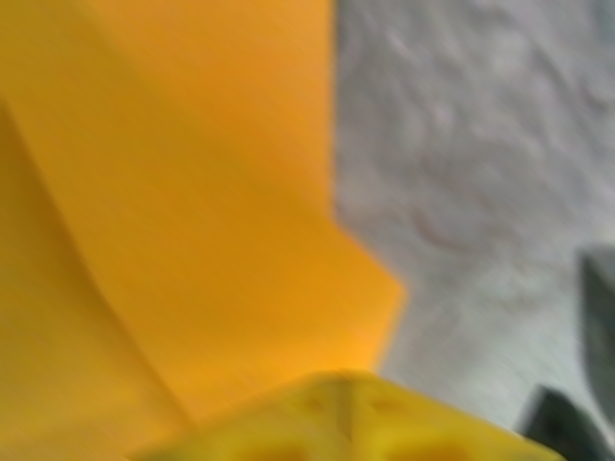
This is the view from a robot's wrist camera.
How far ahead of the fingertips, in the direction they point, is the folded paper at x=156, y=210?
~2.2cm

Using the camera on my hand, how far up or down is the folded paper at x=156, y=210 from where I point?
Up: 2.5cm

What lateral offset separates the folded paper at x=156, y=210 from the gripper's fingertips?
Left: 3.4cm

